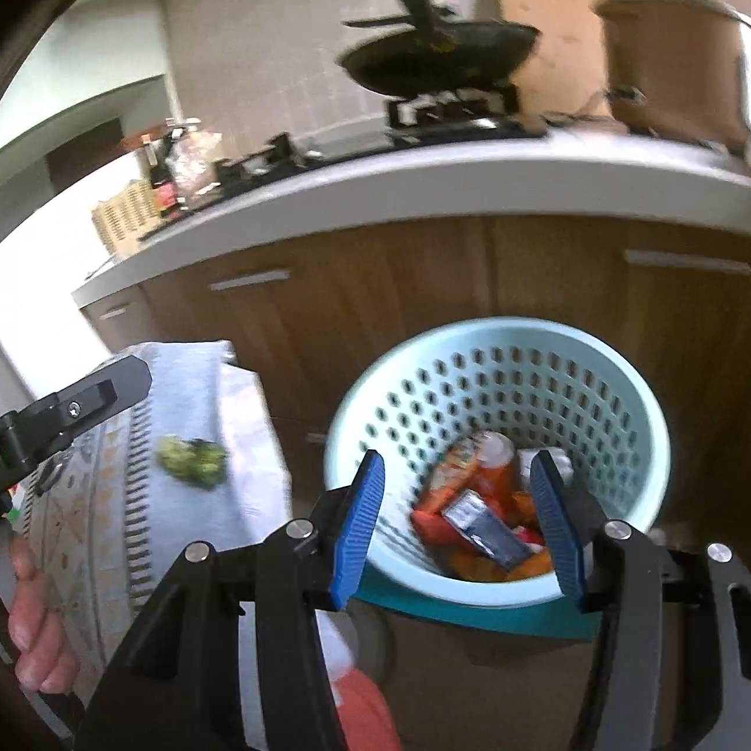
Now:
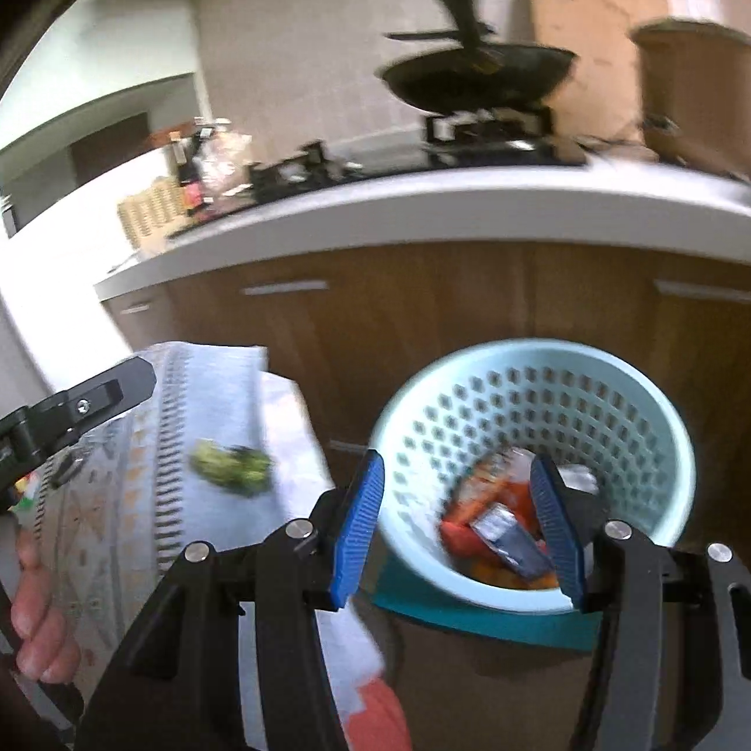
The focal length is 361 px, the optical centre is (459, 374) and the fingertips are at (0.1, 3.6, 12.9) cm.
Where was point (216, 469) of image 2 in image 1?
[177, 463]
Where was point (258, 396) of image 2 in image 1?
[219, 389]
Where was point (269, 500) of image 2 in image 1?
[224, 492]
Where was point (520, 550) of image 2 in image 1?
[494, 539]
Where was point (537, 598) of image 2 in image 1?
[520, 590]
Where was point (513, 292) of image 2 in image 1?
[476, 270]
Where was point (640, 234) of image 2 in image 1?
[604, 202]
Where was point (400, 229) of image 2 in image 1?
[361, 212]
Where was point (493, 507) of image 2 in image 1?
[464, 494]
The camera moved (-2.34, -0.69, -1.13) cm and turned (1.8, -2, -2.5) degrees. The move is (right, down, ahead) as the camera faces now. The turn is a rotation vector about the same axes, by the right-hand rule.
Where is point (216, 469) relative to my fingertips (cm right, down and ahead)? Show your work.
Match in image 1: (177, 463)
Lens distortion: too large to triangulate
Estimated depth ≈ 21.1 cm
Right of the camera ≈ -17.6 cm
Down from the camera ≈ 6.9 cm
Offset = (right, down, depth) − fingertips = (-17.6, 6.9, 21.1) − (0.1, 3.6, 12.9) = (-17.7, 3.3, 8.2) cm
Is that point where the fingertips would close? no
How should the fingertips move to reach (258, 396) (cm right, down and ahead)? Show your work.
Match in image 1: (219, 389)
Lens distortion: too large to triangulate
Estimated depth ≈ 27.2 cm
Right of the camera ≈ -17.1 cm
Down from the camera ≈ 1.8 cm
Offset = (right, down, depth) − fingertips = (-17.1, 1.8, 27.2) − (0.1, 3.6, 12.9) = (-17.2, -1.8, 14.3) cm
Is that point where the fingertips would close? no
